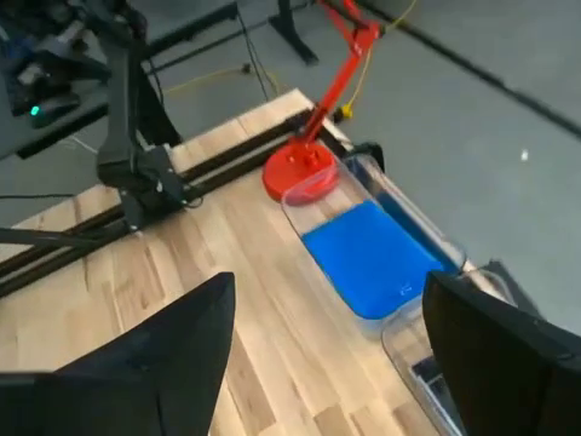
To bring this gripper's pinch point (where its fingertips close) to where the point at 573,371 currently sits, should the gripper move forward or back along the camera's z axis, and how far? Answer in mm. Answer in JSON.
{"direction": "back", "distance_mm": 53}

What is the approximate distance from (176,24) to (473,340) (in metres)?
1.10

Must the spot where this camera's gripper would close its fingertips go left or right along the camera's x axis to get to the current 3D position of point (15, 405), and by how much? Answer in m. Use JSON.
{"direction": "left", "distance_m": 0.036}

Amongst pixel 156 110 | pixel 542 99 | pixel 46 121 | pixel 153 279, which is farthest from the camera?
pixel 542 99

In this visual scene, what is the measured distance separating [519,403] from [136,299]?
0.70 m

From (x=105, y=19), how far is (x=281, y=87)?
2088mm

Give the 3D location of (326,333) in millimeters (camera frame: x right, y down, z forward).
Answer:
(53, 172, 581)

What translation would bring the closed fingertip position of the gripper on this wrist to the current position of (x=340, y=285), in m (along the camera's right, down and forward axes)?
(0.063, 0.080, 0.467)

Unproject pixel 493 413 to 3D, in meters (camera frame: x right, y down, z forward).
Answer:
(0.038, 0.037, 0.073)

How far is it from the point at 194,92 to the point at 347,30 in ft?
7.31

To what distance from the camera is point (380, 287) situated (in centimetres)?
56.0

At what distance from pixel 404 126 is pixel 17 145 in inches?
69.25

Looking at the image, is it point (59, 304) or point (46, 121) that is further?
point (46, 121)

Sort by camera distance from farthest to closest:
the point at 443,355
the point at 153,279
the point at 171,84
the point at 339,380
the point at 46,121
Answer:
the point at 171,84
the point at 46,121
the point at 153,279
the point at 339,380
the point at 443,355

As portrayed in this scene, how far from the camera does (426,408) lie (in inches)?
19.34

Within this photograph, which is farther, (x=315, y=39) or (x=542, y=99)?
(x=315, y=39)

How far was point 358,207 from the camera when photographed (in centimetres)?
65.5

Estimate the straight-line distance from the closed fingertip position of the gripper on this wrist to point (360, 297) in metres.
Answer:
0.47

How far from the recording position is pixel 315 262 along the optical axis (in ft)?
2.16

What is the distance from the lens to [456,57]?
237.0cm

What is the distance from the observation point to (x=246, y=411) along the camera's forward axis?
53.7 cm

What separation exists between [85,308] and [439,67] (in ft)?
7.67

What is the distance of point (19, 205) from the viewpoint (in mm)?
2383

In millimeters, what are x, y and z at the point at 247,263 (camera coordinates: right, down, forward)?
(-75, 79, 686)

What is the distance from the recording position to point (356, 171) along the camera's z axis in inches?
29.62

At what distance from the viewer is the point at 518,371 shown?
66mm

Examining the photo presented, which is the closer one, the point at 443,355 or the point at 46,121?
the point at 443,355
